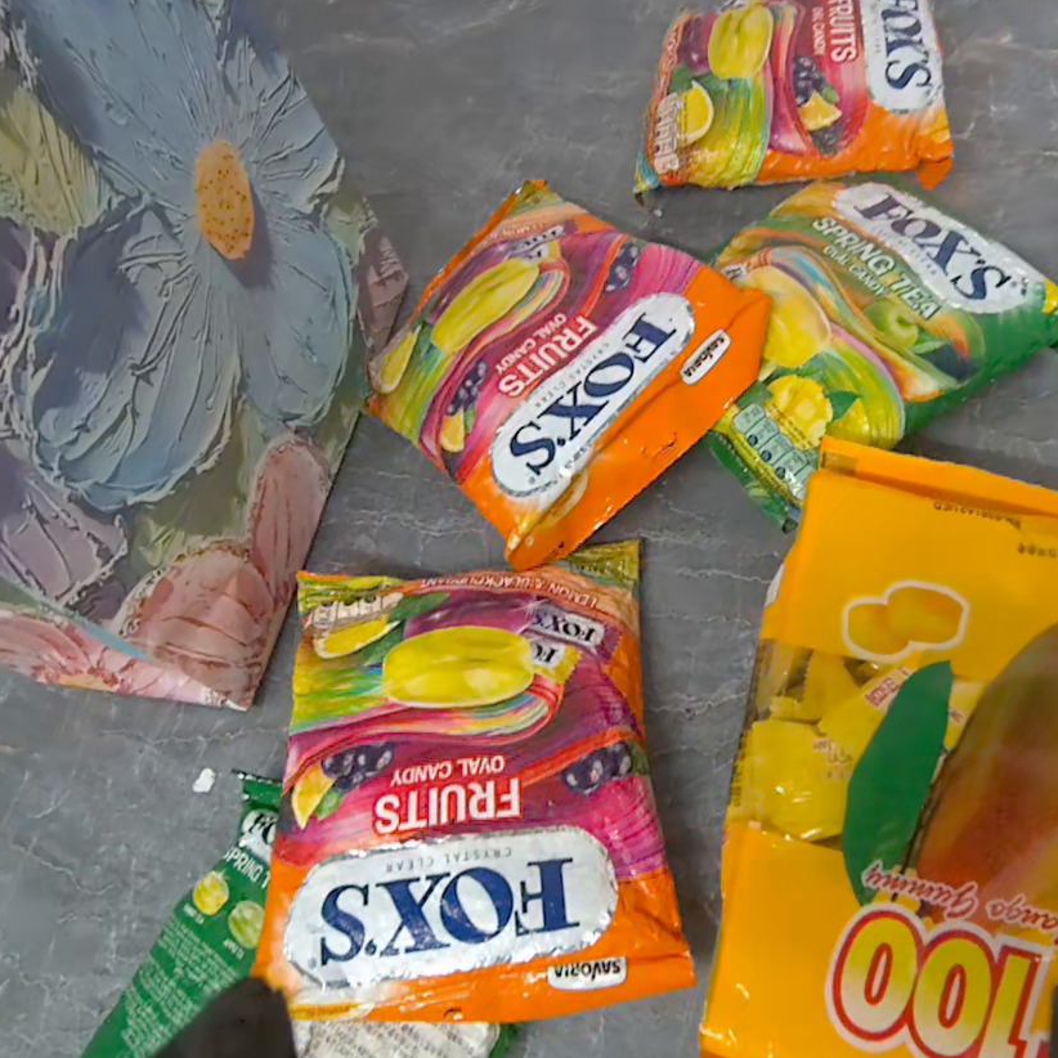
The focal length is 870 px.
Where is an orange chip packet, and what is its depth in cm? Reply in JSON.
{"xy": [570, 359], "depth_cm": 33.9}
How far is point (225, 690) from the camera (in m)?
0.330
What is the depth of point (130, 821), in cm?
33.8
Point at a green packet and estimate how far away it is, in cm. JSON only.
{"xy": [914, 312], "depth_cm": 33.2}
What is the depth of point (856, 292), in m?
0.339
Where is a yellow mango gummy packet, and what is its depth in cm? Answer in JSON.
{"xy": [1008, 757], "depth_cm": 22.8}
